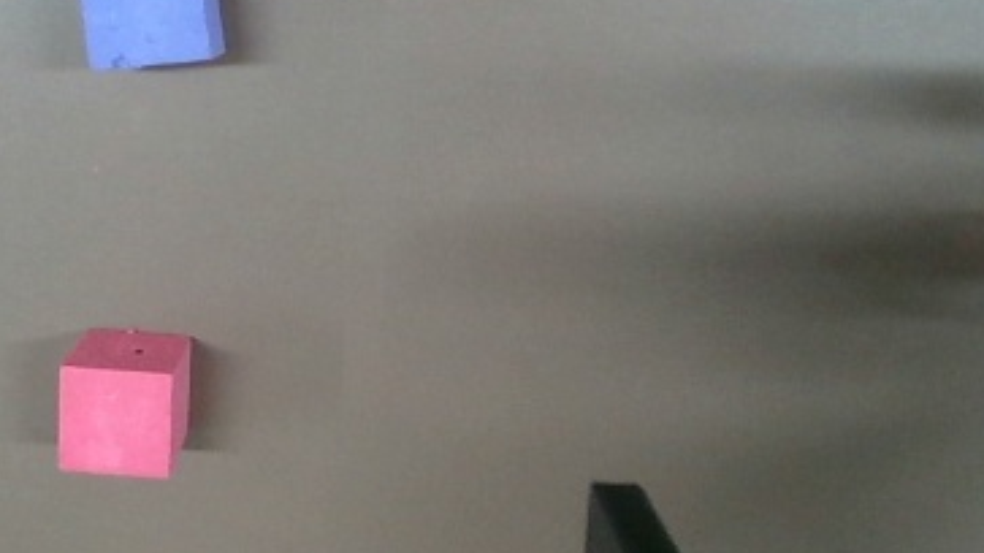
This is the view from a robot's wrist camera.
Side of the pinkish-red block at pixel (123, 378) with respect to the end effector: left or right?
left

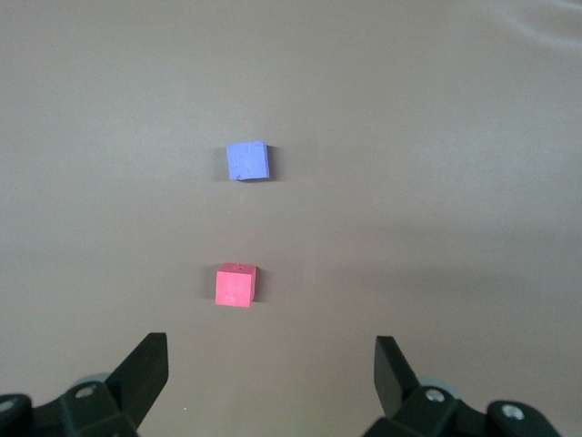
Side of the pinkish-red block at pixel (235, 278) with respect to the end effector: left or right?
left

